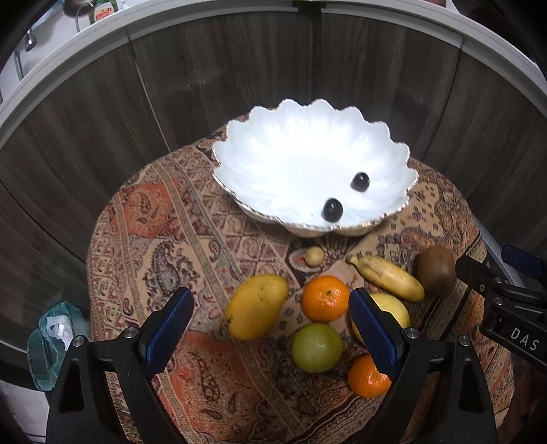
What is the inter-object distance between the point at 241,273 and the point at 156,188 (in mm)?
225

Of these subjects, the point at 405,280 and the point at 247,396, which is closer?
the point at 247,396

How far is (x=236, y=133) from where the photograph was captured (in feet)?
0.992

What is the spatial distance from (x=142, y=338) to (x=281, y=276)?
0.589 feet

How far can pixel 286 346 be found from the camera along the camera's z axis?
0.627 feet

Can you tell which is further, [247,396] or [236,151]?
[236,151]

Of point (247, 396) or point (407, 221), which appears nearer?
point (247, 396)

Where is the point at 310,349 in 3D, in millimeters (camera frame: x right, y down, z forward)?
(33, 99, 154)

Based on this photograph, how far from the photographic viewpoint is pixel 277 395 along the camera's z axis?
0.526 feet

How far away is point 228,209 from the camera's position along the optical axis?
289mm

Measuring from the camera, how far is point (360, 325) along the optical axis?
3.60 inches

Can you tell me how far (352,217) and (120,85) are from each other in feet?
1.539

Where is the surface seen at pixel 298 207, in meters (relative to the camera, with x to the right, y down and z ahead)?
(0.036, -0.032, 0.278)

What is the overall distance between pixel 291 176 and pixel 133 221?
0.263 m

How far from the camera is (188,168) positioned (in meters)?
0.344

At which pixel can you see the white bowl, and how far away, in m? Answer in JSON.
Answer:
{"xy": [308, 150], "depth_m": 0.343}

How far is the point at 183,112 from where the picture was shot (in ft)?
1.251

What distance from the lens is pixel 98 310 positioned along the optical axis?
20.9cm
